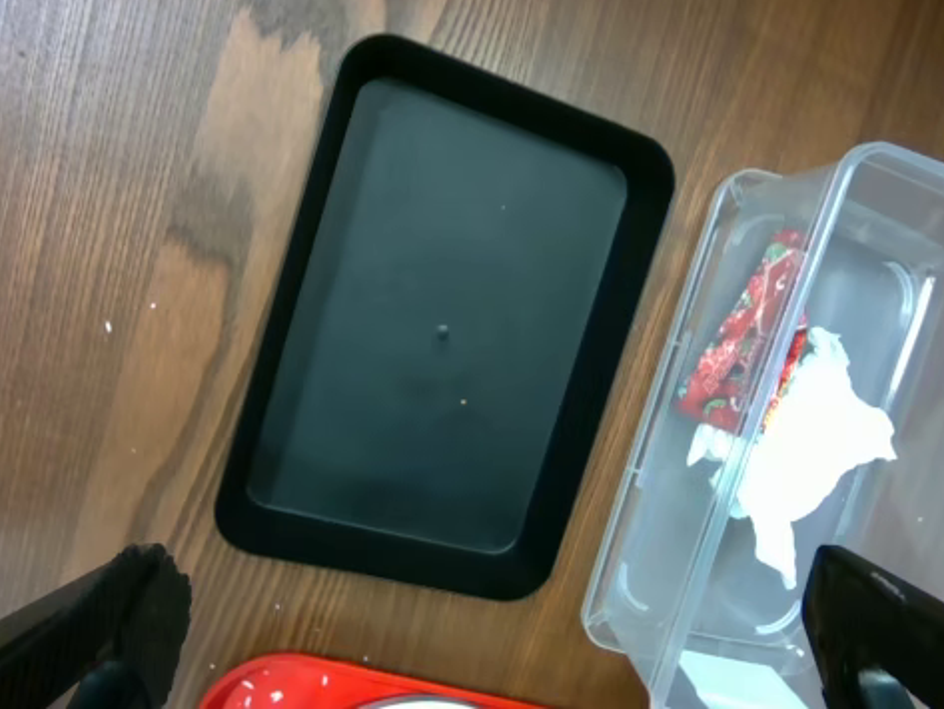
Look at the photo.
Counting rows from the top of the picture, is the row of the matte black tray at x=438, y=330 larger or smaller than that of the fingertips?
The row number is smaller for the matte black tray at x=438, y=330.
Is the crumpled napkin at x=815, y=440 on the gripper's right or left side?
Measured against the claw, the crumpled napkin at x=815, y=440 lies right.
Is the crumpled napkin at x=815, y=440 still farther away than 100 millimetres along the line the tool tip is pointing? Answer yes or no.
Yes
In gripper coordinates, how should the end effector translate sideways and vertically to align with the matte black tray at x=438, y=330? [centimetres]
In the tool frame, pointing the fingers straight at the matte black tray at x=438, y=330 calls for a shift of 3.5 centimetres to the left and 8.4 centimetres down.
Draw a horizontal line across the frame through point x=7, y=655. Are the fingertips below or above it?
The fingertips appear above point x=7, y=655 in the frame.
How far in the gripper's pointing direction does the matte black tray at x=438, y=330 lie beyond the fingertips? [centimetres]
Measured along the approach axis, the fingertips are short of the matte black tray at x=438, y=330 by 27.4 centimetres.
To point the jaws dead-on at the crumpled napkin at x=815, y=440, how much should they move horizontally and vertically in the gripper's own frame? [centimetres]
The alignment correction needed for the crumpled napkin at x=815, y=440 in the gripper frame is 20.3 centimetres to the right and 16.2 centimetres down.
